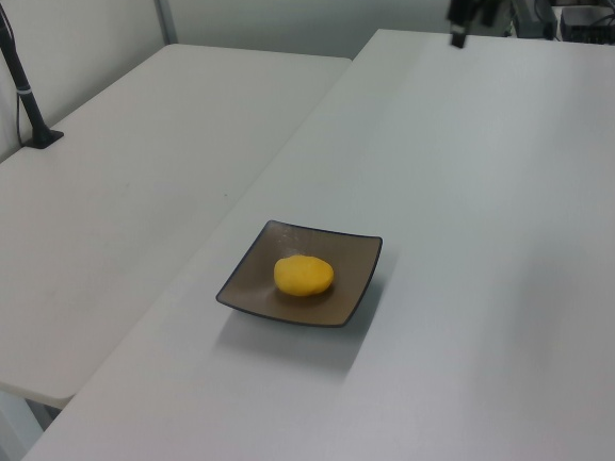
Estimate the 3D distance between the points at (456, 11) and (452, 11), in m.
0.023
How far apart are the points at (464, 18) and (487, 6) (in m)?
0.121
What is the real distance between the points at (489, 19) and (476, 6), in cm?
10.0
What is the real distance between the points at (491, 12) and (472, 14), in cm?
9.7
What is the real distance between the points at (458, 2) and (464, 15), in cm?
1.8
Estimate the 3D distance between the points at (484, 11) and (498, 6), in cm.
2.4
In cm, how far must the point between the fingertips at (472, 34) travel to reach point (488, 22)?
4.3
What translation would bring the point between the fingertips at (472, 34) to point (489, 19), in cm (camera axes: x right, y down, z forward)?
2.9, -2.7, 1.9
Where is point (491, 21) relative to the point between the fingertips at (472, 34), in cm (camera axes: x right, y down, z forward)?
3.2, -2.4, 1.8
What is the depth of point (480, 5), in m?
0.882
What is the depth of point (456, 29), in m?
0.905
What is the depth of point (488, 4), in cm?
96.4
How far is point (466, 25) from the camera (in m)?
0.895
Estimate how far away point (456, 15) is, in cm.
87.7
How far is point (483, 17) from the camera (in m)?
0.980
